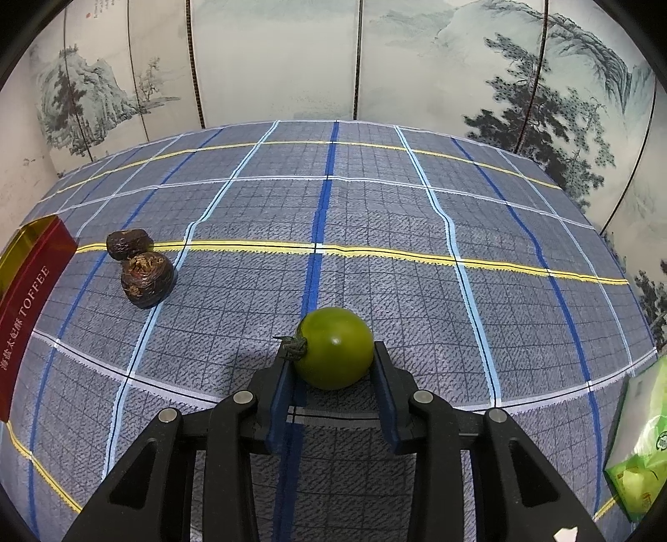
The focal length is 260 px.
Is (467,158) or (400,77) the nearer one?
(467,158)

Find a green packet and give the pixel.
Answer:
(642, 450)

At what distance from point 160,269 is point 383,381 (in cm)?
14.5

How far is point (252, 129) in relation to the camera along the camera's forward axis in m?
0.36

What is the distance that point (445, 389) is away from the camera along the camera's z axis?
4.48 inches

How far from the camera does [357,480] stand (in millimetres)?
87

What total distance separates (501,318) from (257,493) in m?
0.17

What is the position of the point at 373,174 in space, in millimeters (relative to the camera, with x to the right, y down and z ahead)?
(45, -114, 250)

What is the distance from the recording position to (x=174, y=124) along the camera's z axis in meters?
0.70

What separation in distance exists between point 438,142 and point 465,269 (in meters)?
0.29

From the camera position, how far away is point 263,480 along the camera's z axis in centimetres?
8.6

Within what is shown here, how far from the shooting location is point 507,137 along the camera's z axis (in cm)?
51.2

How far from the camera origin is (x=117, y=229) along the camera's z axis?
0.20m

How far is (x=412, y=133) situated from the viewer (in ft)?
1.19

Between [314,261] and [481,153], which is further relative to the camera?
[481,153]

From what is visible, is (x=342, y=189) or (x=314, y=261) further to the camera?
(x=342, y=189)

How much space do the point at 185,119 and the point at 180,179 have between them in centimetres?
69.1

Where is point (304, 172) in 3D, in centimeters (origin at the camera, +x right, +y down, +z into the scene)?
(-2.7, -11.5, 24.9)
